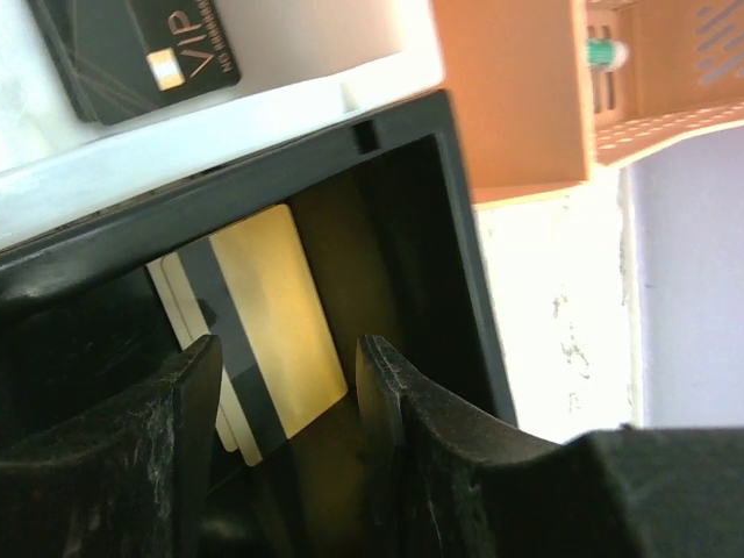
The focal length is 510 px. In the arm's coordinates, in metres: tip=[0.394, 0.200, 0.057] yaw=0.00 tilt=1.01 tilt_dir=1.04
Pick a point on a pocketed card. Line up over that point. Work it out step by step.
Pocketed card: at (235, 279)
Spot straight below the gripper: (223, 329)
Gap right in the picture: about 0.004 m
Gap up in the picture: about 0.018 m
Picture right, in the arm's axes = (cos(yaw), sin(yaw)) = (cos(0.00), sin(0.00)) = (1.000, 0.000)
Picture up, in the arm's axes = (-sin(yaw), cos(yaw)) = (0.000, 1.000)
Move = gap right * picture right + gap up * picture up = 0.004 * (1.000, 0.000) + 0.018 * (0.000, 1.000) = (0.004, 0.018) m
New position = tip + move = (0.394, 0.200) + (0.004, 0.018) = (0.398, 0.218) m
Length of the move = sqrt(0.004^2 + 0.018^2) = 0.018 m
Lined up already (within 0.02 m)? 0.018 < 0.02, so yes
